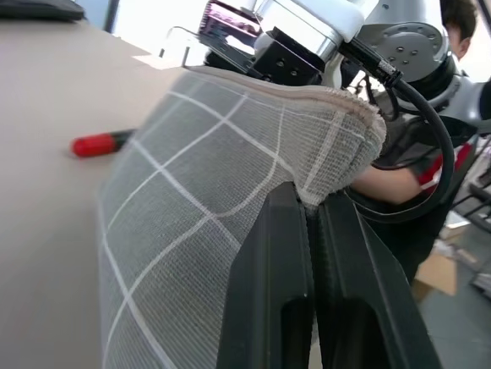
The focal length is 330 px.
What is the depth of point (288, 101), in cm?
11.8
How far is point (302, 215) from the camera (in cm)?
7.5
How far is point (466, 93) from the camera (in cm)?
33.3
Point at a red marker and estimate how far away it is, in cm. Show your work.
Pixel: (100, 144)
Edge pixels: (101, 134), (105, 154)
Apparent size = √((105 - 101)² + (154 - 134)²) = 20 px
True size ≈ 1.9 cm
Distance from the camera = focal length × true size / apparent size = 330 × 1.9 / 20 = 31.4 cm
